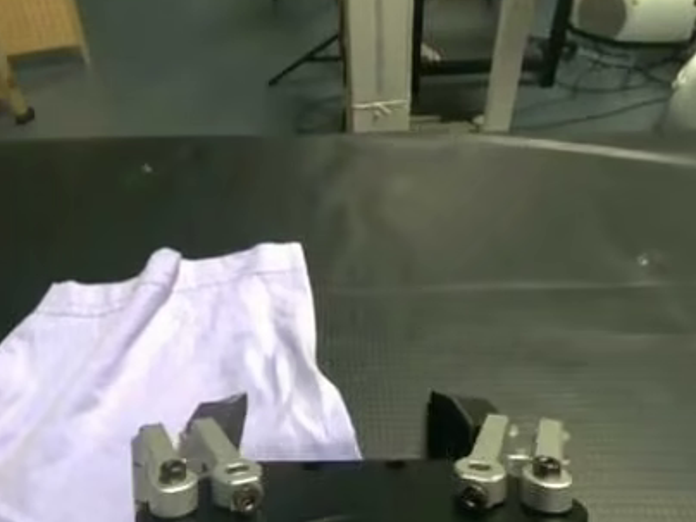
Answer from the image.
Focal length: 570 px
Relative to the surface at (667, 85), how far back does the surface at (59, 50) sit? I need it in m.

0.40 meters

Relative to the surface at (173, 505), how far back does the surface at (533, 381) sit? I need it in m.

0.10 meters

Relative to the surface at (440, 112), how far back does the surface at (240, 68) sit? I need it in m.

0.34 meters

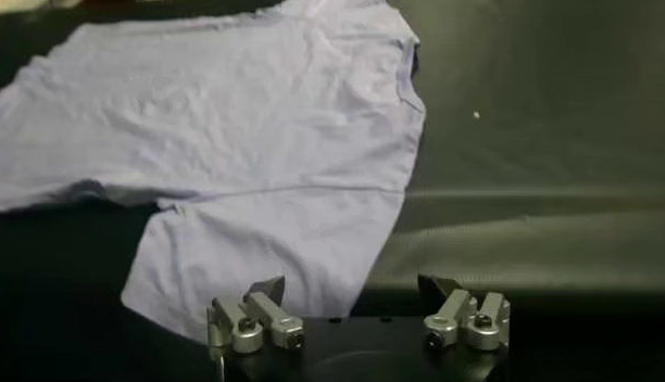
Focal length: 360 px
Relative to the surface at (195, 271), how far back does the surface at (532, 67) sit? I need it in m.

0.10 meters

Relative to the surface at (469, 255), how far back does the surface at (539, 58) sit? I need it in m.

0.12 meters

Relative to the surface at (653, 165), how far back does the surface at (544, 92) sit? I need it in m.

0.07 meters

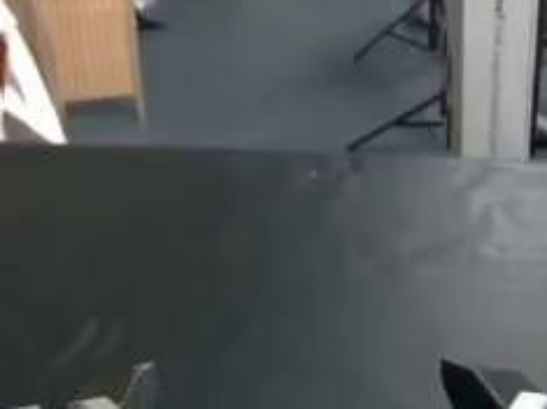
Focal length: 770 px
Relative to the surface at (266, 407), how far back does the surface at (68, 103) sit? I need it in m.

2.46 meters

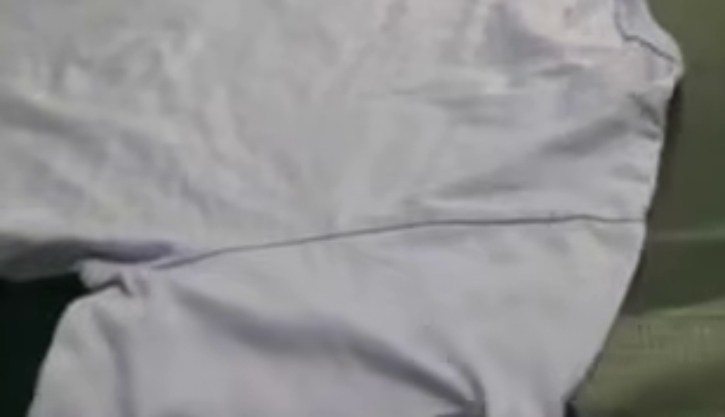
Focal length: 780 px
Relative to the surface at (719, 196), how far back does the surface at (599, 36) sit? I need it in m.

0.06 meters

